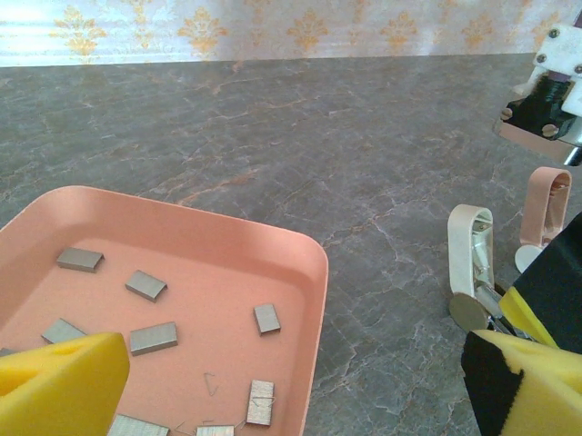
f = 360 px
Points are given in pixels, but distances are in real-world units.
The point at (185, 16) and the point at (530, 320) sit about 46.5 cm from each other.
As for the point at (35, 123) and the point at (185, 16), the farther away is the point at (185, 16).
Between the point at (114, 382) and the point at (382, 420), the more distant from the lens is the point at (382, 420).
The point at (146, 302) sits 22.0 cm from the camera.
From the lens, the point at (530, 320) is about 17.5 cm away.
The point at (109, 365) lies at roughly 8.9 cm from the camera.
